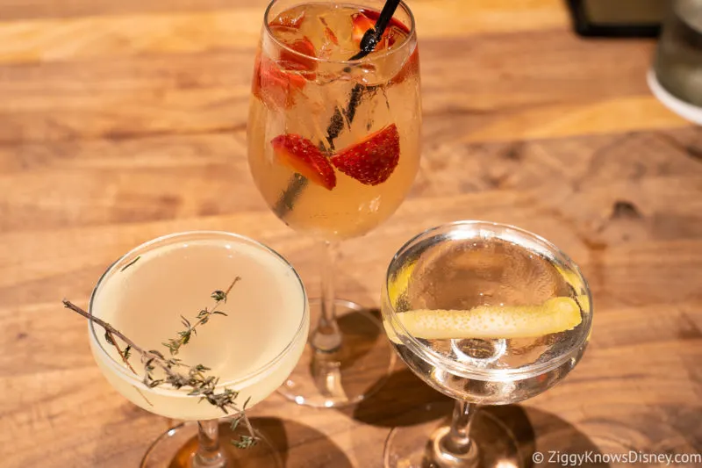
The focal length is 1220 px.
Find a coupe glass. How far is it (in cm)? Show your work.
Pixel: (481, 334)
Endpoints: (442, 467), (509, 226)
Span in the image = sqrt((509 - 442)^2 + (467 - 226)^2) = 250 px
Physical span ≈ 11.7 cm
Distance from the camera = focal length * physical span / span in the image = 1220 * 11.7 / 250 = 57.1 cm
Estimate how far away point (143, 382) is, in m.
0.50
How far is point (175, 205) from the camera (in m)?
0.71
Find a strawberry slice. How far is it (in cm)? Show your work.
Pixel: (371, 157)
Endpoints: (343, 172), (399, 140)
Span in the image = sqrt((399 - 343)^2 + (172 - 140)^2) = 64 px
Physical span ≈ 2.9 cm
Distance from the camera = focal length * physical span / span in the image = 1220 * 2.9 / 64 = 55.3 cm
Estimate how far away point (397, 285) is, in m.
0.56
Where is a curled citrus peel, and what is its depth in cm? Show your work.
Pixel: (491, 321)
Endpoints: (386, 328), (581, 316)
Span in the image = sqrt((581 - 386)^2 + (328 - 316)^2) = 195 px
Physical span ≈ 8.8 cm
Distance from the camera = focal length * physical span / span in the image = 1220 * 8.8 / 195 = 55.1 cm
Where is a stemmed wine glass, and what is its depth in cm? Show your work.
Pixel: (214, 343)
Endpoints: (195, 233), (207, 466)
Span in the image = sqrt((207 - 195)^2 + (466 - 233)^2) = 233 px
Physical span ≈ 10.6 cm
Distance from the camera = focal length * physical span / span in the image = 1220 * 10.6 / 233 = 55.5 cm
